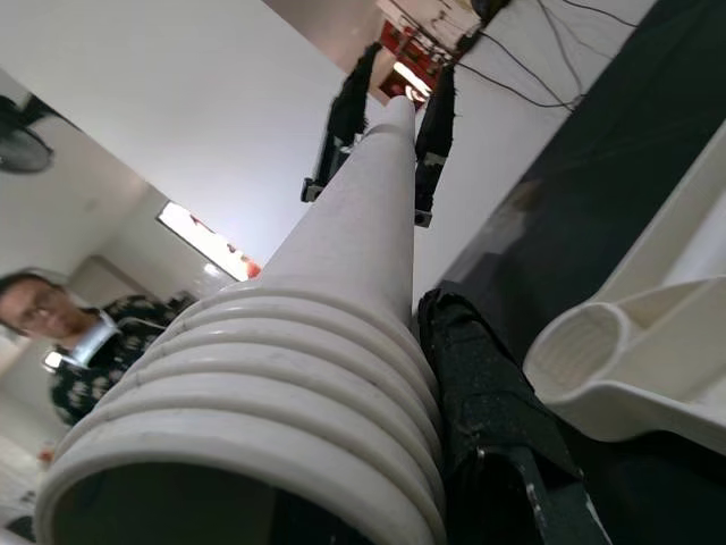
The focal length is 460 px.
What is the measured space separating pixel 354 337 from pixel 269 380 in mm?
14

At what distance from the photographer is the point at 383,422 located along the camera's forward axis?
0.218 feet

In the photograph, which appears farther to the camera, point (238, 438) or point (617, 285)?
point (617, 285)

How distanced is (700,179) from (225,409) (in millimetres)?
246

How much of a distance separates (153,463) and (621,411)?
0.563 ft

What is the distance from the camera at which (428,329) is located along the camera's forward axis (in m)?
0.085

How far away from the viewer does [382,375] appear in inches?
2.59

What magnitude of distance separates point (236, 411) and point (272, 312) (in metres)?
0.015

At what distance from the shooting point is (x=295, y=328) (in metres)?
0.067

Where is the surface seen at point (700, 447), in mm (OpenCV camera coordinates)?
(115, 62, 157)

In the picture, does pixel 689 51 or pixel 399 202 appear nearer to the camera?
pixel 399 202

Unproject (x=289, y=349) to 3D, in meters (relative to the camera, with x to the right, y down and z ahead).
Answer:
(-0.011, 0.012, 0.069)

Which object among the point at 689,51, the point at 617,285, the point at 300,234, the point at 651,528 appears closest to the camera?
the point at 300,234

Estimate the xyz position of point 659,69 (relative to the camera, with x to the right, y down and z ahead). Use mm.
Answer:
(284, -191, 439)

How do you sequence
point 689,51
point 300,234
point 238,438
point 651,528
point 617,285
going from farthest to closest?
point 689,51
point 617,285
point 651,528
point 300,234
point 238,438

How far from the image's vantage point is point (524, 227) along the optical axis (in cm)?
45.8

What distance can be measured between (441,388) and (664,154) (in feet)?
1.099

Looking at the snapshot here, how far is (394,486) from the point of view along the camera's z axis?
0.063m

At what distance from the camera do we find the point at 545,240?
392 millimetres

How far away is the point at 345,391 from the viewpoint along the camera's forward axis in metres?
0.067

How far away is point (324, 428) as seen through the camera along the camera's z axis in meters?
0.063

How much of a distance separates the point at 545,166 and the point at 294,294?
0.533 meters

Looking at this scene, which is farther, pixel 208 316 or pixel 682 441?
pixel 682 441
